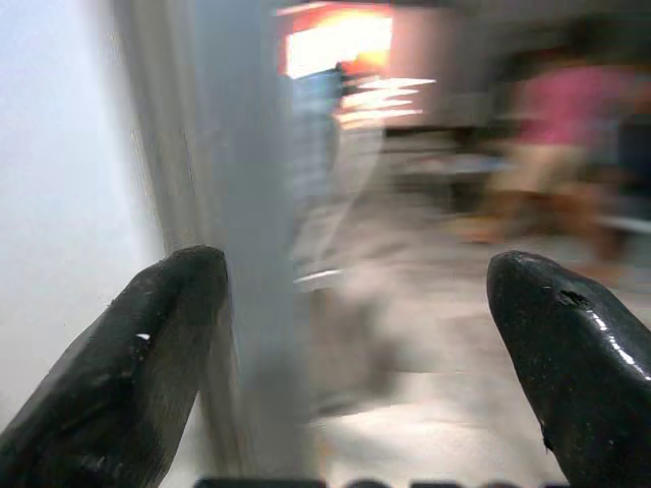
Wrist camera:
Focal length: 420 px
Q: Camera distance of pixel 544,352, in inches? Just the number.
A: 2.9
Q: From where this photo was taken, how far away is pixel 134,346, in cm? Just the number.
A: 6.1
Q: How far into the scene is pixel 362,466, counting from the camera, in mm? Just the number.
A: 890
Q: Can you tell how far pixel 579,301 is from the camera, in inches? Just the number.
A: 2.8
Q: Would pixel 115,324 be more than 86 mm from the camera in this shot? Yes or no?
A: No
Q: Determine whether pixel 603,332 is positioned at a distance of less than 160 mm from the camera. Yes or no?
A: Yes
